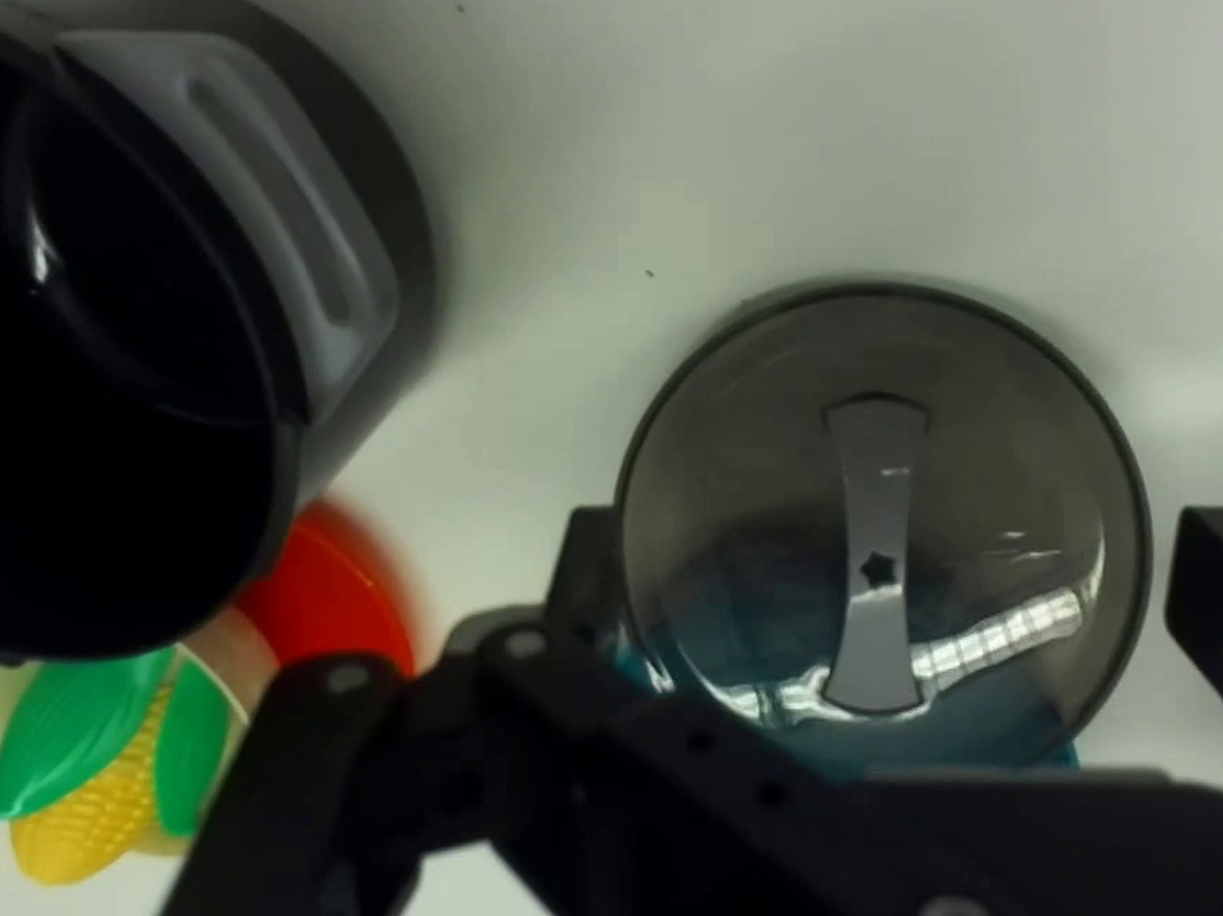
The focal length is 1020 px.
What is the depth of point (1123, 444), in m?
0.215
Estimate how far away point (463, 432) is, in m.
0.246
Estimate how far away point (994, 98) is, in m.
0.197
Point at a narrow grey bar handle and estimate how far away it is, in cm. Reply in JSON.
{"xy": [876, 513], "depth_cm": 22.1}
